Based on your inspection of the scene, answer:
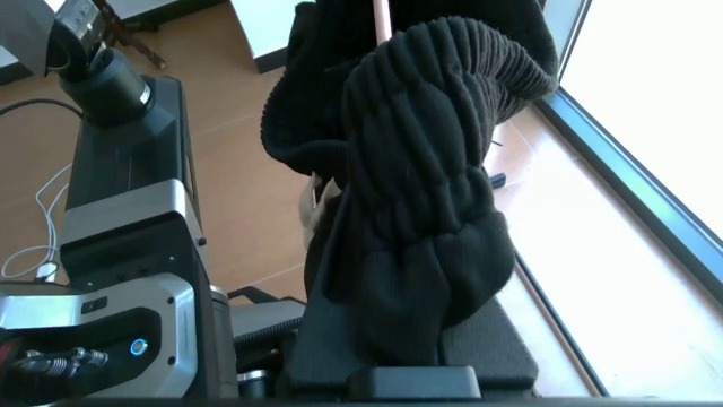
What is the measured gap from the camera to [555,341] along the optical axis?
1034 millimetres

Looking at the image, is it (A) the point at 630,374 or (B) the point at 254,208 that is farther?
(B) the point at 254,208

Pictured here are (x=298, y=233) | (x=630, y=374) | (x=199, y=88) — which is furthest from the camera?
(x=199, y=88)

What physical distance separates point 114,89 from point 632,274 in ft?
4.413

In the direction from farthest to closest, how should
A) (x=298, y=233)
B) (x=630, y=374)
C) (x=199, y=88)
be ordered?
1. (x=199, y=88)
2. (x=298, y=233)
3. (x=630, y=374)

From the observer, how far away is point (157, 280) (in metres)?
0.391

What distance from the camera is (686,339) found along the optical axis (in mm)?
984

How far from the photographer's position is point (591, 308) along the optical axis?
1063 mm

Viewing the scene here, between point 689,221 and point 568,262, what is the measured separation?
1.234 feet

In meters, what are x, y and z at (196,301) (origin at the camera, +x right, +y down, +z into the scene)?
(-0.176, 0.104, 0.389)

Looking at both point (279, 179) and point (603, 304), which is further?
point (279, 179)

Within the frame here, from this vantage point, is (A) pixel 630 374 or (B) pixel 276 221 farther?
(B) pixel 276 221

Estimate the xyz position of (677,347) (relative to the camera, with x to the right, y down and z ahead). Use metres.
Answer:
(0.854, 0.389, 0.978)

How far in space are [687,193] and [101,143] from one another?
158.2 centimetres

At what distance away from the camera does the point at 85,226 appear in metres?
0.423

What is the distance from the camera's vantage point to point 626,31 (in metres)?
1.202

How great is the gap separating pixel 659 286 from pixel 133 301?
1315 mm

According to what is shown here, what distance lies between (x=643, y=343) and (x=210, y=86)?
201.7 centimetres

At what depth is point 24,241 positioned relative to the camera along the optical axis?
1.485 m

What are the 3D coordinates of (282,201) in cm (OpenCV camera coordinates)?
(-29.7, -0.7, 140.7)

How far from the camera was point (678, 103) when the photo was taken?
1157 millimetres

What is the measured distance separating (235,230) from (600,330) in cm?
121.9

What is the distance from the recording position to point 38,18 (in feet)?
1.204
